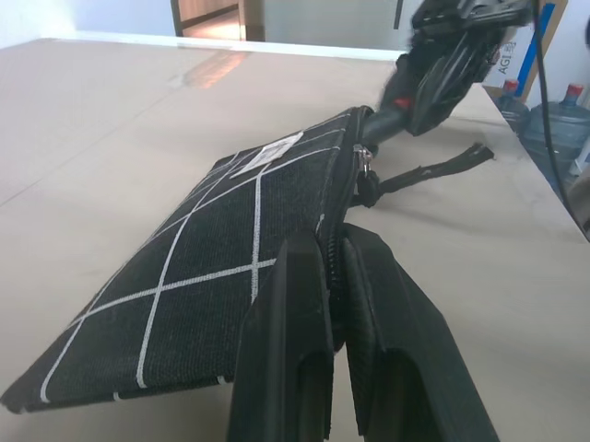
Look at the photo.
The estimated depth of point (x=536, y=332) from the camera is 0.175 meters.
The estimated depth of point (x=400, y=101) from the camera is 0.238 meters.
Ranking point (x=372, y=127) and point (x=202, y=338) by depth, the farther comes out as point (x=372, y=127).
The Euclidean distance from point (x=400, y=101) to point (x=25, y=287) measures 0.253 meters.
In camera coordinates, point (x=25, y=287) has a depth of 0.201 meters.
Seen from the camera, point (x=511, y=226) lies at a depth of 0.243 meters.
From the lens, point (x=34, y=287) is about 0.201 meters away.
